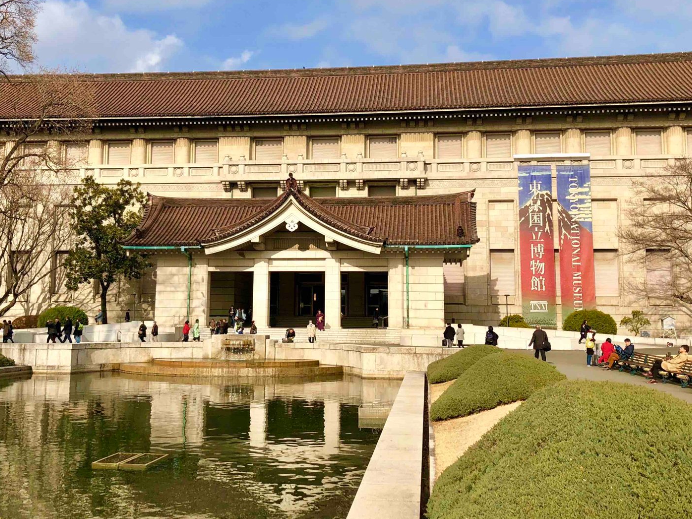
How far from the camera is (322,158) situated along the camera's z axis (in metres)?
42.5

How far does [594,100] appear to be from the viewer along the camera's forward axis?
4013cm

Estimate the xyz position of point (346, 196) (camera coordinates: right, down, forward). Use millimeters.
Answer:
(-20, -3833, 41159)

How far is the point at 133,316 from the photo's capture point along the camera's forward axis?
136 ft

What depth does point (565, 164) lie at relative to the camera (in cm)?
3991

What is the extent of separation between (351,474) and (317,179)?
3193 centimetres

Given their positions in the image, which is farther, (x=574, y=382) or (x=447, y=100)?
(x=447, y=100)

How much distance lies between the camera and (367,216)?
1360 inches

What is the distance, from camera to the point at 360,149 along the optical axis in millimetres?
42594

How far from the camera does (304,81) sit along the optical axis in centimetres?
4742

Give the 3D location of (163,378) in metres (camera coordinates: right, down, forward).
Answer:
(-6.60, 4.28, 24.45)

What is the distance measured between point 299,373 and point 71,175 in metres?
26.0

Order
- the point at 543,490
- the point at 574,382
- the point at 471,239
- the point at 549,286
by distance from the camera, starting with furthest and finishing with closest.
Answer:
the point at 549,286 → the point at 471,239 → the point at 574,382 → the point at 543,490

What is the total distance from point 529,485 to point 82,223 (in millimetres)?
35430

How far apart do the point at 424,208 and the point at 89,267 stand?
61.1ft

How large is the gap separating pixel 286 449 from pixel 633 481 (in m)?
7.72

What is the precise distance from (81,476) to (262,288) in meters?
21.2

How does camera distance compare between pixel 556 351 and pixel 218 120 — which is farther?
pixel 218 120

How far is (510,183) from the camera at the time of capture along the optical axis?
40921 millimetres

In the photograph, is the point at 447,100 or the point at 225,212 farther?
the point at 447,100

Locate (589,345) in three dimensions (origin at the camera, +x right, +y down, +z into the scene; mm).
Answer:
(8381, 2961, 24040)

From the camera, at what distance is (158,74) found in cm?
4893

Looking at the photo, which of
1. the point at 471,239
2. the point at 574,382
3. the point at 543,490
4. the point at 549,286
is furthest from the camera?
the point at 549,286
